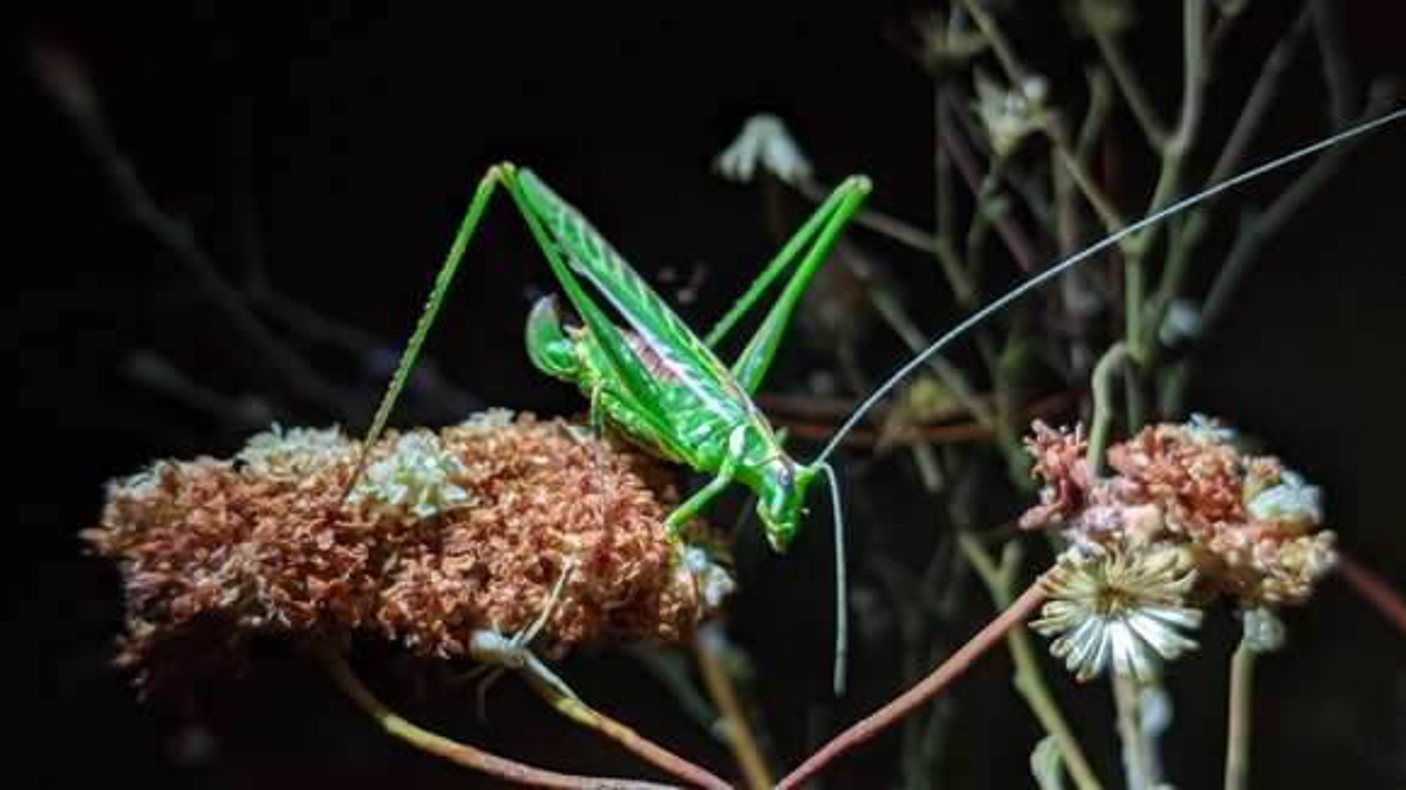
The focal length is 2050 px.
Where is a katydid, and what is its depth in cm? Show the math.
Position in the image: (663, 357)
Edges: (469, 216), (837, 493)
Size in the image = √((837 - 469)² + (493 - 216)²) = 461 px
Real size ≈ 3.5 cm
Depth = focal length × real size / size in the image = 2050 × 3.5 / 461 = 15.6 cm
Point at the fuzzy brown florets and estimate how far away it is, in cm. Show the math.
Position in the image: (401, 544)
Edges: (95, 548), (701, 529)
Size in the image = √((701 - 95)² + (548 - 529)²) = 606 px
Real size ≈ 4.1 cm
Depth = focal length × real size / size in the image = 2050 × 4.1 / 606 = 13.9 cm
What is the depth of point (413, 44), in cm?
20.6
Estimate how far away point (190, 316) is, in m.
0.213
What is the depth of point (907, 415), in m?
0.196
